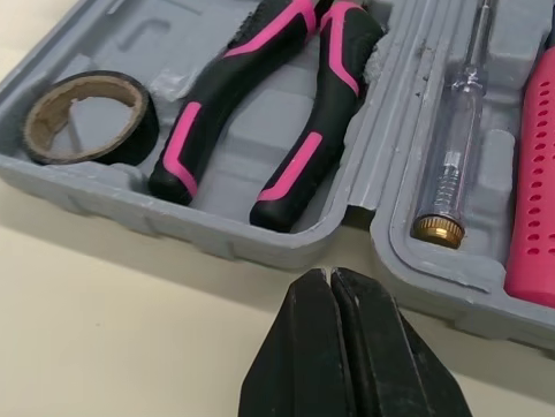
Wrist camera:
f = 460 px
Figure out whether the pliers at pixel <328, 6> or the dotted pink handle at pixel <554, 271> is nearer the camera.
The dotted pink handle.

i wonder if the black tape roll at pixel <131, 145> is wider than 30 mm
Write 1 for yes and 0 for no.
1

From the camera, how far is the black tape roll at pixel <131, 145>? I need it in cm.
14.3 cm.

